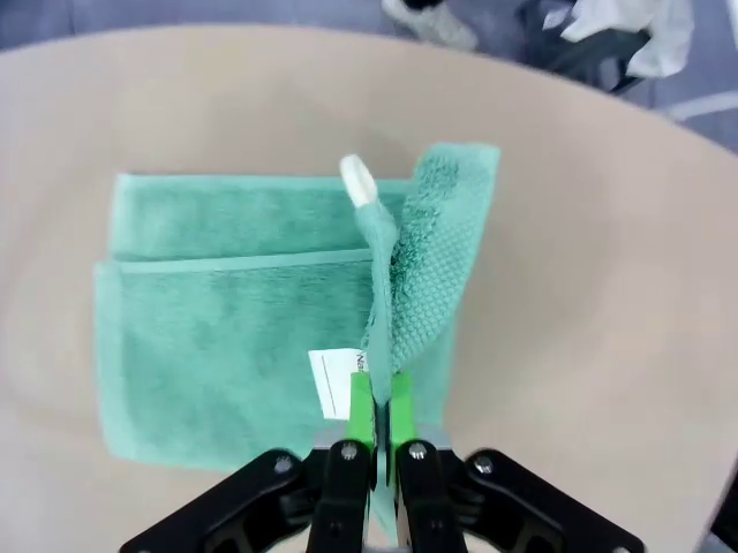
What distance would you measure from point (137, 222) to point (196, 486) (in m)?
0.196

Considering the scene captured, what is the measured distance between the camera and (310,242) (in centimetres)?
25.2

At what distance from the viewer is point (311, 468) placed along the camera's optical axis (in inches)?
3.93

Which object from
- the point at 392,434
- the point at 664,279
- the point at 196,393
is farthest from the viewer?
the point at 664,279

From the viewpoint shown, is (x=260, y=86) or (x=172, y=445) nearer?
(x=260, y=86)

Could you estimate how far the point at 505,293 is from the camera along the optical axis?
271mm

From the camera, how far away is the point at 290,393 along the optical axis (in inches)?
10.43

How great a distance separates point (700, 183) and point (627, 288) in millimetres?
129

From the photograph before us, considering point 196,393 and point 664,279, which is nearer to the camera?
point 196,393

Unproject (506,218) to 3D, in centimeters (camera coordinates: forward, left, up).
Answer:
(26.3, -8.9, 4.4)

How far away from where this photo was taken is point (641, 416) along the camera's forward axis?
11.98 inches

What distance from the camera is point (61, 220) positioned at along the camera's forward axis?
232mm

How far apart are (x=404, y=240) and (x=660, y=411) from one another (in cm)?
32.6

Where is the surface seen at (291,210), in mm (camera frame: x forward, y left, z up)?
(247, 48, 46)

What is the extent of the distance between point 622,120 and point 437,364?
9.15 inches

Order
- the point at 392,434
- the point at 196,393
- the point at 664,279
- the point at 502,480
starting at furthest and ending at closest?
the point at 664,279
the point at 196,393
the point at 392,434
the point at 502,480

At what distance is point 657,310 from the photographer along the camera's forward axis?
0.289 m

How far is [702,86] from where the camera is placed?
45.98 inches

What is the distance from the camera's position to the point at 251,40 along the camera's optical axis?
0.754 feet

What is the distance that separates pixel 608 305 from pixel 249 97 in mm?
292

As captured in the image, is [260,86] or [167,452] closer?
[260,86]

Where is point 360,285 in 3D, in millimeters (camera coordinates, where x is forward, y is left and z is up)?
(257, 7, 0)

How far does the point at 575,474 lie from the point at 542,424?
7.3 centimetres
